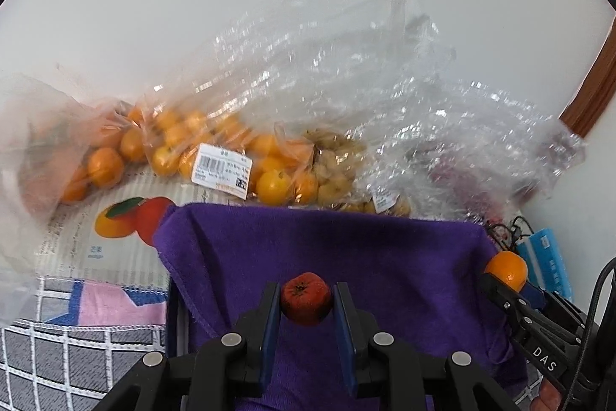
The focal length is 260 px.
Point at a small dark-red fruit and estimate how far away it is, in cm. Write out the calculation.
Position in the image: (306, 295)
Endpoints: (287, 317), (324, 281)
Span in pixels = sqrt((324 - 287)^2 + (317 - 281)^2) = 52 px
Physical span: about 2.3 cm
Distance = focal length * physical span / span in pixels = 260 * 2.3 / 52 = 11.5 cm
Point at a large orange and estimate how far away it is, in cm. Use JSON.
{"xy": [509, 267], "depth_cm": 16.0}
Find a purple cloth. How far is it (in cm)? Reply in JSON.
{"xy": [412, 272], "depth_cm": 23.7}
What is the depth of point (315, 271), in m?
0.212
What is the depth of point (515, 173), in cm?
20.0
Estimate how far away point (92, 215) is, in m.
0.178
